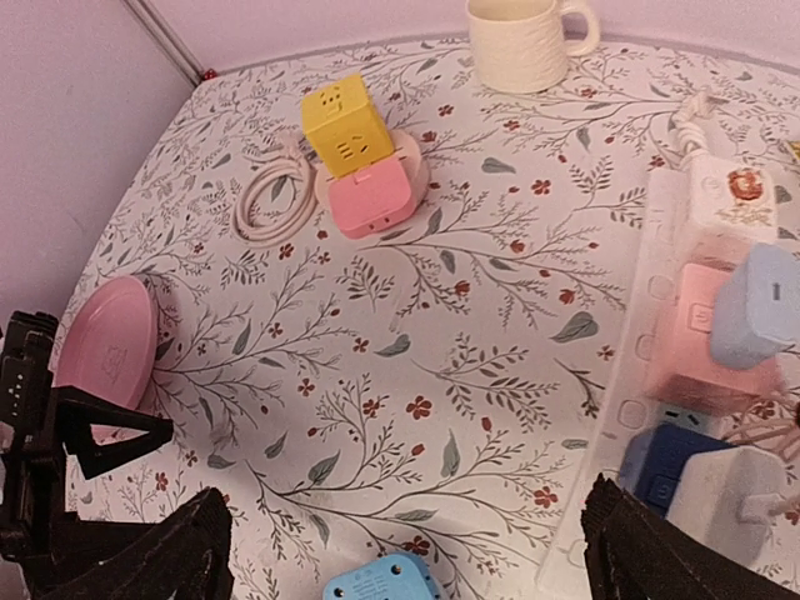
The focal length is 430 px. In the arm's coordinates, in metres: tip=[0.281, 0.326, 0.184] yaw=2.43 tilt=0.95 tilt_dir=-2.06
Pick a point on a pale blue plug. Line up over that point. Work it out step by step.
Pale blue plug: at (769, 301)
Where the gripper would land: (494, 500)
Gap right in the image ≈ 0.134 m
Gap up in the image ≈ 0.055 m
Image right, in the arm's axes = (cos(yaw), sin(yaw)) = (cos(2.43), sin(2.43)) = (-0.757, 0.653)
Image up, in the arm's axes = (-sin(yaw), cos(yaw)) = (-0.653, -0.757)
Move = gap right · image right + gap up · image up = 0.134 · (-0.757, 0.653) + 0.055 · (-0.653, -0.757) = (-0.137, 0.046) m
Goal = tip + move = (0.281, 0.326) + (-0.137, 0.046) = (0.144, 0.372) m
Length of the move = √((-0.137)² + 0.046²) = 0.145 m
Lined up to begin with (within 0.02 m)? 0.145 ≥ 0.02, so no
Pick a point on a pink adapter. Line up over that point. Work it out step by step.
Pink adapter: at (706, 339)
Where the gripper would land: (494, 500)
Gap right in the image ≈ 0.119 m
Gap up in the image ≈ 0.058 m
Image right, in the arm's axes = (cos(yaw), sin(yaw)) = (cos(2.43), sin(2.43)) = (-0.757, 0.653)
Image up, in the arm's axes = (-sin(yaw), cos(yaw)) = (-0.653, -0.757)
Move = gap right · image right + gap up · image up = 0.119 · (-0.757, 0.653) + 0.058 · (-0.653, -0.757) = (-0.128, 0.034) m
Goal = tip + move = (0.281, 0.326) + (-0.128, 0.034) = (0.153, 0.360) m
Length of the move = √((-0.128)² + 0.034²) = 0.132 m
Lined up to begin with (within 0.02 m)? 0.132 ≥ 0.02, so no
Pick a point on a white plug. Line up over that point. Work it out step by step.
White plug: at (738, 494)
Where the gripper would land: (494, 500)
Gap right in the image ≈ 0.101 m
Gap up in the image ≈ -0.011 m
Image right, in the arm's axes = (cos(yaw), sin(yaw)) = (cos(2.43), sin(2.43)) = (-0.757, 0.653)
Image up, in the arm's axes = (-sin(yaw), cos(yaw)) = (-0.653, -0.757)
Move = gap right · image right + gap up · image up = 0.101 · (-0.757, 0.653) + (-0.011) · (-0.653, -0.757) = (-0.069, 0.074) m
Goal = tip + move = (0.281, 0.326) + (-0.069, 0.074) = (0.212, 0.400) m
Length of the move = √((-0.069)² + 0.074²) = 0.101 m
Lined up to begin with (within 0.02 m)? 0.101 ≥ 0.02, so no
